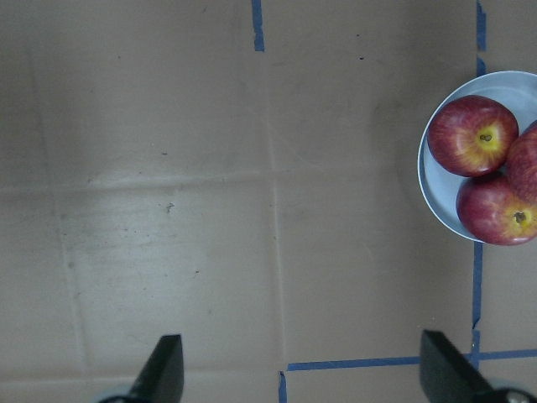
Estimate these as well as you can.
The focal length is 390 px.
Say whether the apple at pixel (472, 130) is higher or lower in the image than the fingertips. Higher
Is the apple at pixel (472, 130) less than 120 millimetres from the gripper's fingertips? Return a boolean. False
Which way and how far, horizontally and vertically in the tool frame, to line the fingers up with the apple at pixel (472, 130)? 173 millimetres to the right, 103 millimetres up
